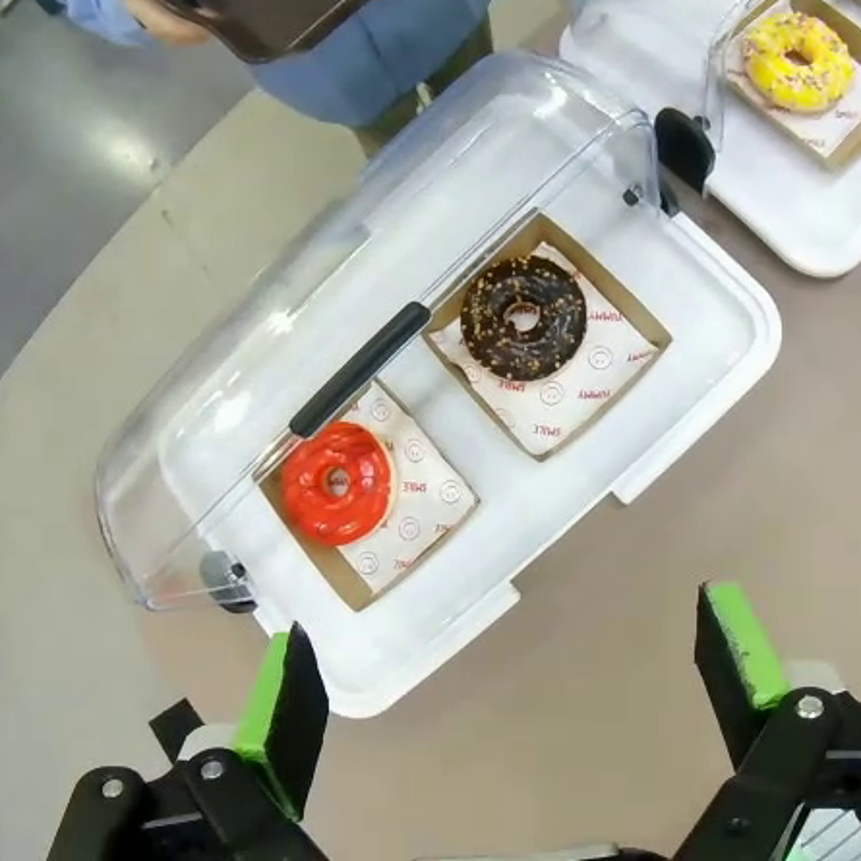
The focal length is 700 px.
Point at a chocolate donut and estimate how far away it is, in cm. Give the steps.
Location: (529, 283)
Endpoints: (461, 318), (585, 318)
Size in pixels = 585 - 461 = 124 px
Real size ≈ 9.0 cm
Depth = focal length * real size / size in pixels = 700 * 9.0 / 124 = 50.8 cm
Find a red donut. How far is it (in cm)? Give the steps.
Location: (335, 511)
Endpoints: (289, 518), (387, 455)
Size in pixels = sqrt((387 - 289)^2 + (518 - 455)^2) = 117 px
Real size ≈ 9.1 cm
Depth = focal length * real size / size in pixels = 700 * 9.1 / 117 = 54.4 cm
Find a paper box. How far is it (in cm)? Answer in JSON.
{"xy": [542, 415], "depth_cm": 51.1}
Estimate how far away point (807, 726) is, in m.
0.080
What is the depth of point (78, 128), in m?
1.909
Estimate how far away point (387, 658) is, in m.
0.516
